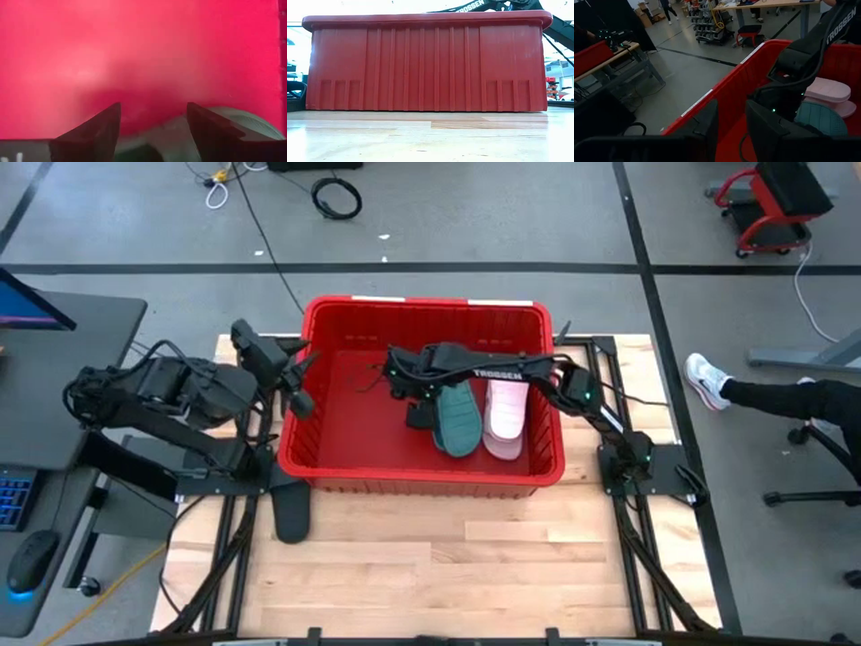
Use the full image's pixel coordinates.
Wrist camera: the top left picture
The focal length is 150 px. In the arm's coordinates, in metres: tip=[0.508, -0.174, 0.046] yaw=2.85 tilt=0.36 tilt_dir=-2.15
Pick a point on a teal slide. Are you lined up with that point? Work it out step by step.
Teal slide: at (244, 119)
Going straight down, the gripper lands at: (149, 99)
Gap right in the image ≈ 0.100 m
Gap up in the image ≈ -0.021 m
Image right, in the arm's axes = (cos(yaw), sin(yaw)) = (cos(2.85), sin(2.85)) = (-0.958, 0.287)
Image up, in the arm's axes = (-sin(yaw), cos(yaw)) = (-0.287, -0.958)
Move = gap right × image right + gap up × image up = 0.100 × (-0.958, 0.287) + (-0.021) × (-0.287, -0.958) = (-0.090, 0.049) m
Target = tip + move = (0.508, -0.174) + (-0.090, 0.049) = (0.418, -0.125) m
Length of the move = √((-0.090)² + 0.049²) = 0.102 m
Lined up (within 0.02 m)? 0.102 ≥ 0.02, so no
